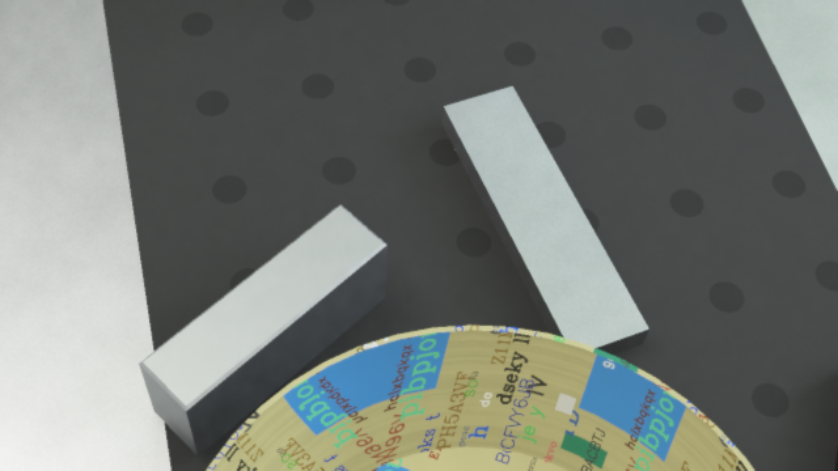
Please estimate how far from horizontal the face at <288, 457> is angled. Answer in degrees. about 62 degrees
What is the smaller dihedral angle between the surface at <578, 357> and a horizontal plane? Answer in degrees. about 70 degrees
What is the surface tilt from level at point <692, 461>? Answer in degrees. about 64 degrees
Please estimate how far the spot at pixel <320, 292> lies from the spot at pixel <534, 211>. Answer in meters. about 0.077m
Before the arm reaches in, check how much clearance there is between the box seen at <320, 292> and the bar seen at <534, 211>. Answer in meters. about 0.040m
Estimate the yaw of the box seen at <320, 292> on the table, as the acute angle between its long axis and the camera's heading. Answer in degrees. about 41 degrees
